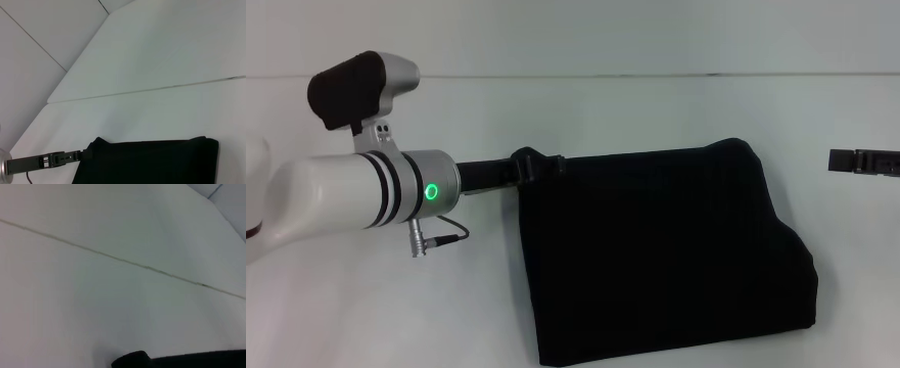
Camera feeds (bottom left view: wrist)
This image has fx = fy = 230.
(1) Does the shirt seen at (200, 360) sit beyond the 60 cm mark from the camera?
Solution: no
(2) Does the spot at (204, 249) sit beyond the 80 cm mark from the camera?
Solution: no
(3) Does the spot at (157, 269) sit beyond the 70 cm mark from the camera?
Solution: no
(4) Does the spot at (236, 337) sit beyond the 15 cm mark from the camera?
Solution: yes
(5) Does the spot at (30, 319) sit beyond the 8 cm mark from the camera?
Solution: yes
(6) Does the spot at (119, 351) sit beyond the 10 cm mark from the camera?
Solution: yes
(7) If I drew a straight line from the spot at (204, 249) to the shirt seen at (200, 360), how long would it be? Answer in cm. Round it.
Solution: 33 cm
